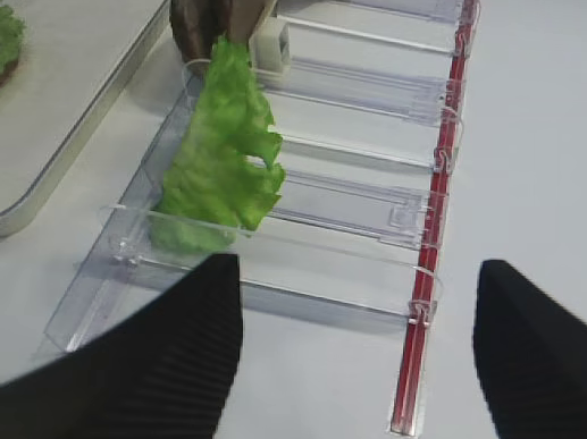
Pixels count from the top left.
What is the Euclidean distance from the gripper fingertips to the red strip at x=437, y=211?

222 mm

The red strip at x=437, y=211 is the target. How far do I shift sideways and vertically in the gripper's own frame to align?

45 mm to the right, then 80 mm down

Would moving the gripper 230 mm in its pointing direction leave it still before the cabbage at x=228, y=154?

no

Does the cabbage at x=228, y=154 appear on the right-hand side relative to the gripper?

no

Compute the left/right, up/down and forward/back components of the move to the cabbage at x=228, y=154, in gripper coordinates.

67 mm to the left, then 26 mm down, then 156 mm forward

